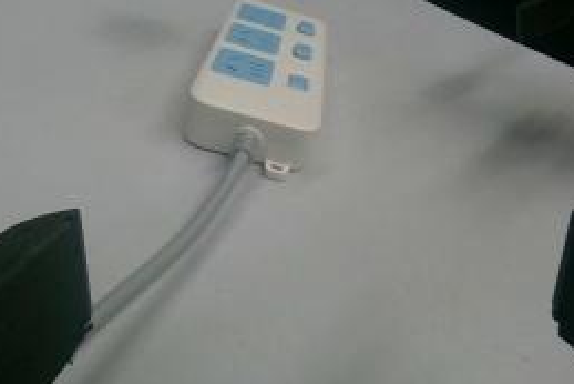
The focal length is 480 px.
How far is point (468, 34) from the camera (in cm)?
51.9
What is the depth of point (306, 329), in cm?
18.8
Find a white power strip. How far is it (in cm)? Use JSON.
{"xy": [258, 81], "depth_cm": 26.9}
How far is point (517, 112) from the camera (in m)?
0.396
